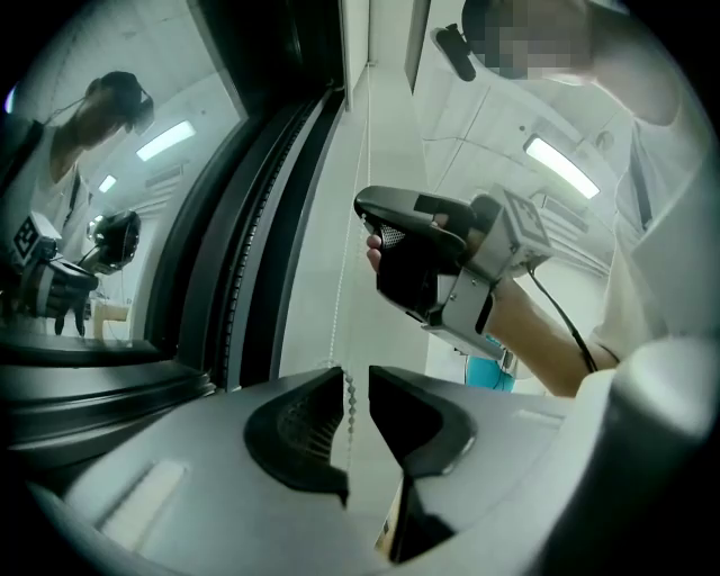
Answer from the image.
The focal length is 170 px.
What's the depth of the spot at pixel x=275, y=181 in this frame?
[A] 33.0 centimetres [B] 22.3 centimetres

B

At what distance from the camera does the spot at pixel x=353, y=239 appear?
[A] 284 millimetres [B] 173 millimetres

A

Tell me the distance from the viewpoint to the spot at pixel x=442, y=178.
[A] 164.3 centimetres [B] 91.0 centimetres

A

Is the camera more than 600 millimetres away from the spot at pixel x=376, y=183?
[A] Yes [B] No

B

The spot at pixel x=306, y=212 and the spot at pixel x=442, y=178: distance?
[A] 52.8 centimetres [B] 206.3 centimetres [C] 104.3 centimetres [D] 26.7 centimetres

B

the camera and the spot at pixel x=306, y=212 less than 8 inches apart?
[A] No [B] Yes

A

